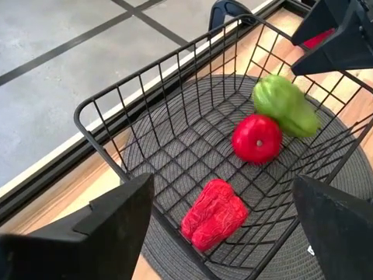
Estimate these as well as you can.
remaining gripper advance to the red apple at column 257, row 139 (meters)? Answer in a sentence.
Depth-wise, along the approach, the red apple at column 257, row 139 lies in front of the fingers by 0.22 m.

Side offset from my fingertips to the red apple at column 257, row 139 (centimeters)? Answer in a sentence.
In the left-right direction, the red apple at column 257, row 139 is displaced from the claw by 6 cm to the right.

